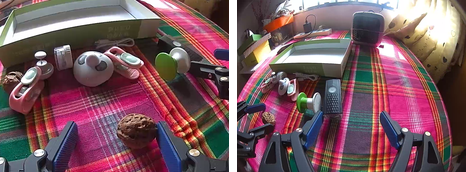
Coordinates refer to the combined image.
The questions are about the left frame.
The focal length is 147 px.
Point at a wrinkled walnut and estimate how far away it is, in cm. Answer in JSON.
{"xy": [136, 130], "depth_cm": 10.3}
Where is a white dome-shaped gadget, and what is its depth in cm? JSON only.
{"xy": [92, 68], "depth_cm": 14.8}
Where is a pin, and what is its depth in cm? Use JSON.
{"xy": [41, 63], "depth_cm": 14.4}
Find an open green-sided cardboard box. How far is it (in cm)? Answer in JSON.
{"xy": [25, 54], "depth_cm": 15.9}
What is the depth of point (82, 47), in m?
0.191
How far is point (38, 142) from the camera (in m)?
0.110
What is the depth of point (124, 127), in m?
0.106
